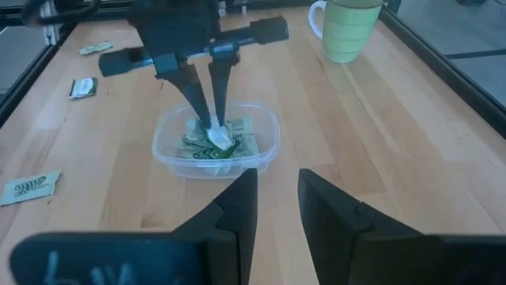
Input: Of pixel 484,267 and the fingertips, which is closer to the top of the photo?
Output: The fingertips are closer to the top edge than pixel 484,267.
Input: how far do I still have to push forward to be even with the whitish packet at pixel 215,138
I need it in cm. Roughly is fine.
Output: To be level with the whitish packet at pixel 215,138, the gripper must still advance 19 centimetres.
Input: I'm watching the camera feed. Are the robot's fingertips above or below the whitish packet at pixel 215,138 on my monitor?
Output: The robot's fingertips appear below the whitish packet at pixel 215,138 in the image.
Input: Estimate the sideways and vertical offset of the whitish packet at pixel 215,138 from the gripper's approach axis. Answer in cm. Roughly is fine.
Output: The alignment correction needed for the whitish packet at pixel 215,138 in the gripper's frame is 5 centimetres to the left and 5 centimetres down.
